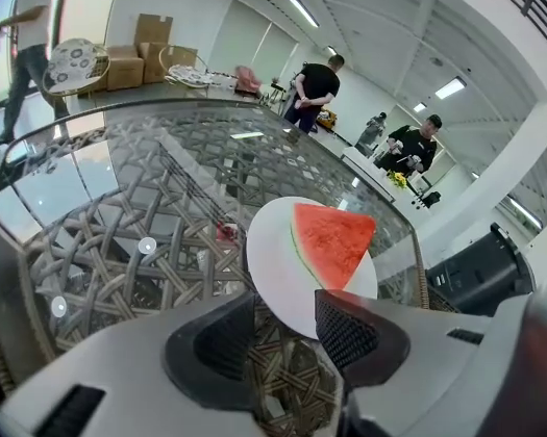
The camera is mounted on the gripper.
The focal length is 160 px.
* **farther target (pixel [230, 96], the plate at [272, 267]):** pixel [230, 96]
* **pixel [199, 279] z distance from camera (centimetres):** 10.2
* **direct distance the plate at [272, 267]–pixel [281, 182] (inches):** 5.2
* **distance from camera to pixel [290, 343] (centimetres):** 9.6
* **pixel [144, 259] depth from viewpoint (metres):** 0.092
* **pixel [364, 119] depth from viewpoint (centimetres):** 396.3
